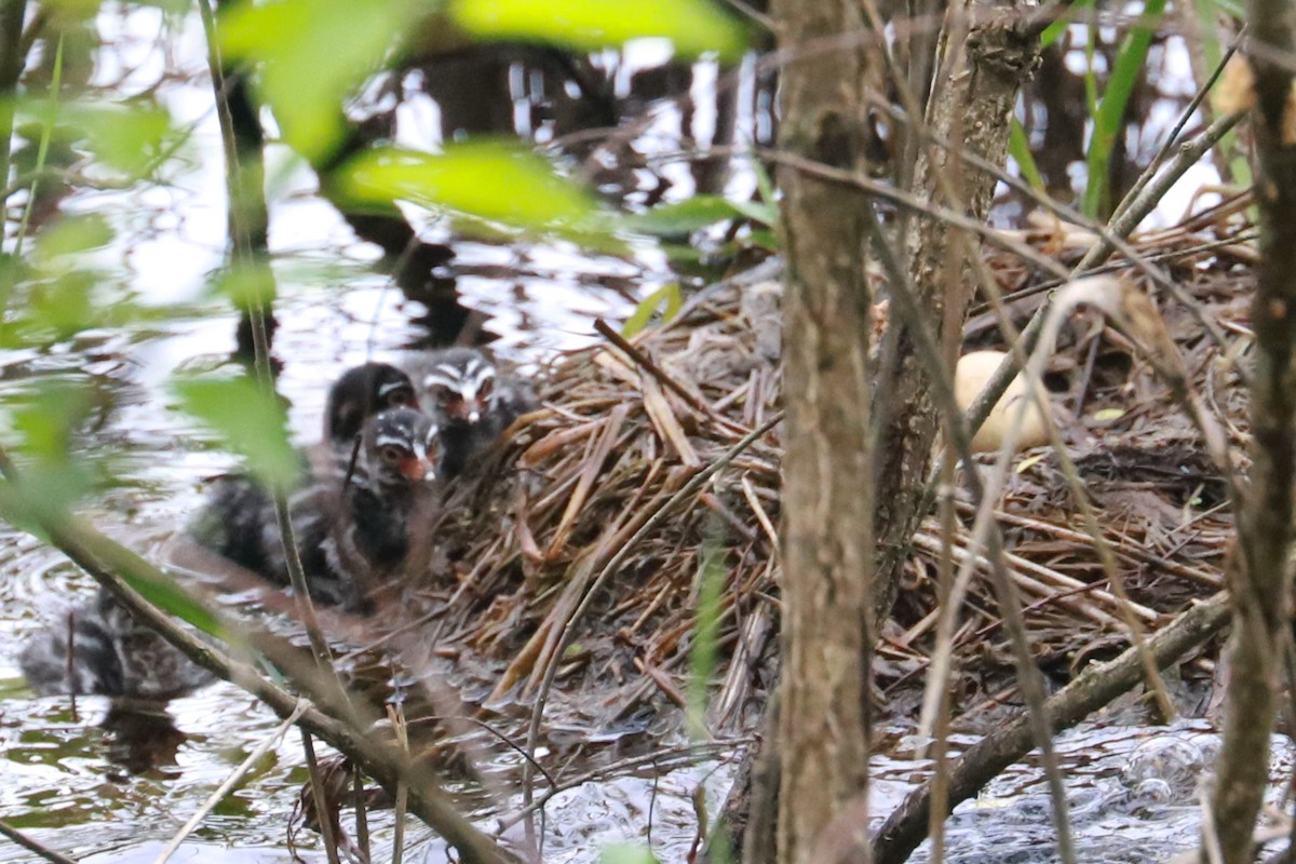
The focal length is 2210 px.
Compute the depth of the twig seen at column 604, row 578 in camera coordinates. (Unit: metres) Leave out the unit.
0.875

How broad is the twig seen at column 604, row 578 (metres)? Leave out the unit.
0.003

Could you estimate how far the green leaf seen at column 474, row 186 is from the camera (metres)? Leave out the unit.
0.534

